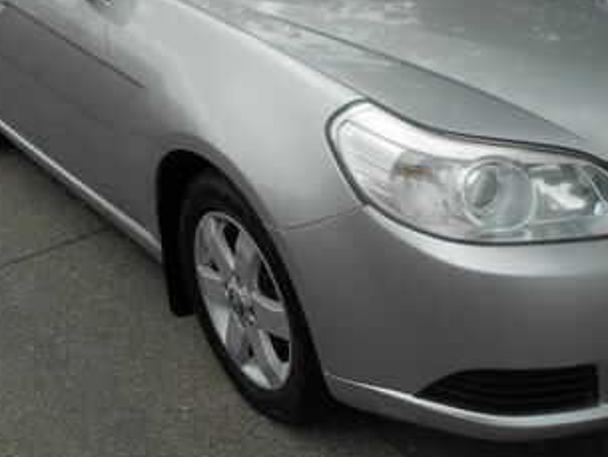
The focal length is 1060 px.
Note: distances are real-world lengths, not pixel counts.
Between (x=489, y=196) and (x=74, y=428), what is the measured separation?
147 cm

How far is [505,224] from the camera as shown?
7.25 ft

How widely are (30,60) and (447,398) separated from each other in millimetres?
2180

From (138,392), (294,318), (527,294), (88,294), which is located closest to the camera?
(527,294)

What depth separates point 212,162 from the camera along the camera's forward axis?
2686mm

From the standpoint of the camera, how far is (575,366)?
87.2 inches

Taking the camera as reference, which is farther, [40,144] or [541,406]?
[40,144]

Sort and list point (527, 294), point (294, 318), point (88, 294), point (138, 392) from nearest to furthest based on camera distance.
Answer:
point (527, 294)
point (294, 318)
point (138, 392)
point (88, 294)

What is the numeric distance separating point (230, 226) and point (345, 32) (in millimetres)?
602

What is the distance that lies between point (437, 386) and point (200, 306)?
99cm

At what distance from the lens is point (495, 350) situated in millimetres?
2221

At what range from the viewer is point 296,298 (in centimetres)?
256

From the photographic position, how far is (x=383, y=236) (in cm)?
226

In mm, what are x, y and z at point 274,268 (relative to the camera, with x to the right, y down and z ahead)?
(-71, 95, 2581)

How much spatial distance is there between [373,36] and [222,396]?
116 cm

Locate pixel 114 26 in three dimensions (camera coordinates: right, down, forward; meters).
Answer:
(-0.56, -0.60, 3.16)

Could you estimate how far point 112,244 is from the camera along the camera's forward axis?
4.19m

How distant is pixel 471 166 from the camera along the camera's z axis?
2.22 m

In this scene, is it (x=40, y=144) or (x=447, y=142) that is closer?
(x=447, y=142)

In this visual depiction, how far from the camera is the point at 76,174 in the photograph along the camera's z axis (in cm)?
372

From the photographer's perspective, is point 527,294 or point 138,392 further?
point 138,392

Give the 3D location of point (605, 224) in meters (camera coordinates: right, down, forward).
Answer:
(0.63, -0.01, 2.19)

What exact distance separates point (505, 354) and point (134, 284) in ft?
6.32
